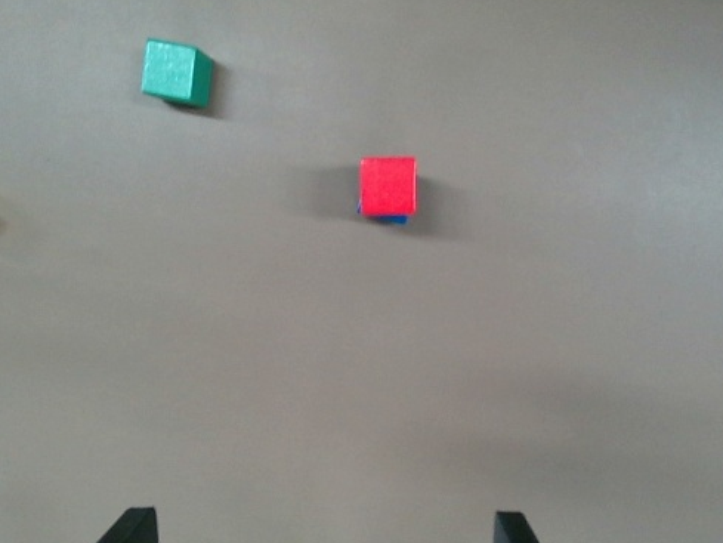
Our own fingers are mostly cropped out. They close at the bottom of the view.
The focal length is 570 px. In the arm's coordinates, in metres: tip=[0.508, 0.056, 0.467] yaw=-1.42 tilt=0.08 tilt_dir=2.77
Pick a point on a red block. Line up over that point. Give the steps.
Red block: at (388, 178)
Spot straight below the gripper: (373, 292)
Gap right in the picture ≈ 0.018 m
Gap up in the picture ≈ 0.117 m
Picture right, in the arm's axes = (cos(yaw), sin(yaw)) = (cos(-1.42), sin(-1.42)) = (0.150, -0.989)
Picture up, in the arm's axes = (-sin(yaw), cos(yaw)) = (0.989, 0.150)
Move = gap right × picture right + gap up × picture up = 0.018 × (0.150, -0.989) + 0.117 × (0.989, 0.150) = (0.118, 0.000) m
Target = tip + move = (0.508, 0.056) + (0.118, 0.000) = (0.626, 0.056) m
Length of the move = √(0.118² + 0.000²) = 0.118 m
Already lined up (within 0.02 m)? 0.118 ≥ 0.02, so no
